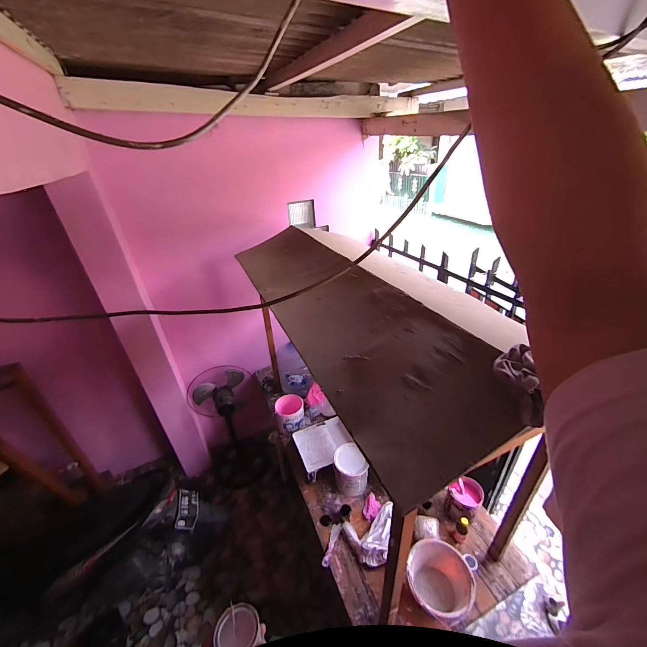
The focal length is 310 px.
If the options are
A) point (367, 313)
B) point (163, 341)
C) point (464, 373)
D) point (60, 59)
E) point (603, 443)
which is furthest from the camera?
point (163, 341)

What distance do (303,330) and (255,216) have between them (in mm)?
1335

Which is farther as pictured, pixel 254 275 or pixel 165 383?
pixel 165 383

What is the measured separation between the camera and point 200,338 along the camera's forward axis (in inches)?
88.89

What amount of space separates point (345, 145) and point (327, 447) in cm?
195.5

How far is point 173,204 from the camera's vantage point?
180.0 centimetres

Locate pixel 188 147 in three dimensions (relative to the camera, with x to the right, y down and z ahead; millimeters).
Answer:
(-759, -987, 1716)

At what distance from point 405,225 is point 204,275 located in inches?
55.10

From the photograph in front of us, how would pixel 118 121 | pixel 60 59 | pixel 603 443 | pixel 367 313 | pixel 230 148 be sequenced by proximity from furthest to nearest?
pixel 230 148 > pixel 118 121 > pixel 60 59 > pixel 367 313 > pixel 603 443

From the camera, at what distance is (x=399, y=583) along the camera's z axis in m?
0.895

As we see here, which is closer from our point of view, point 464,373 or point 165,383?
point 464,373

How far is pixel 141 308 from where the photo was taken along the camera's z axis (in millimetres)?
1857

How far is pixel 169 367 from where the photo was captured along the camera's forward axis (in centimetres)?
213.0

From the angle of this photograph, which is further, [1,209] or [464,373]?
[1,209]

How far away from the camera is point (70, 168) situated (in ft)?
3.735

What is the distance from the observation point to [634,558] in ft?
0.500

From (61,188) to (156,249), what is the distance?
0.504 metres

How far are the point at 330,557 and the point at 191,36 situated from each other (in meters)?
2.126

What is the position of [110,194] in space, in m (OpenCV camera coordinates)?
(-1.081, -0.654, 1.557)

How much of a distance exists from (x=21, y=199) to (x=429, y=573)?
2405 mm

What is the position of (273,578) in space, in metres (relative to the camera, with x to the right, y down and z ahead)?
(-0.330, 1.686, 2.027)

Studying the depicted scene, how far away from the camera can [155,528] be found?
70.64 inches

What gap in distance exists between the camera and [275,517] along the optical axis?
7.468 feet
